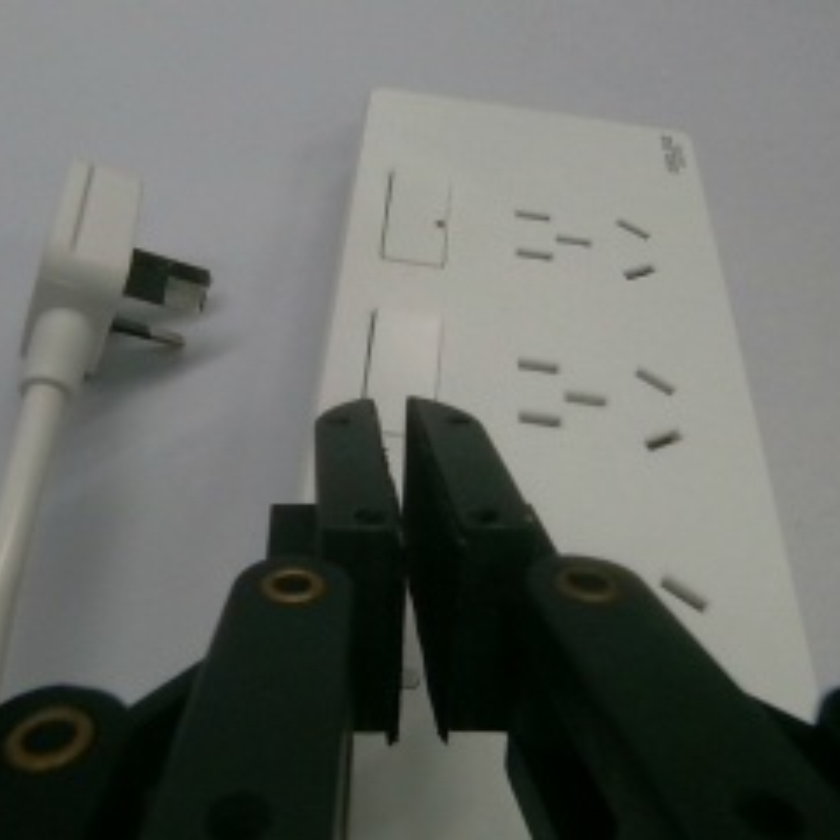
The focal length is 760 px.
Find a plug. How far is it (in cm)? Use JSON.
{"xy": [96, 271], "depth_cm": 14.5}
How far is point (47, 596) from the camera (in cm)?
14.3
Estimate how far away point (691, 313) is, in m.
0.161
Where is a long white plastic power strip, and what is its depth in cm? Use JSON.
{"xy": [530, 309], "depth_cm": 15.8}
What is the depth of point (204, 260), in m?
0.193
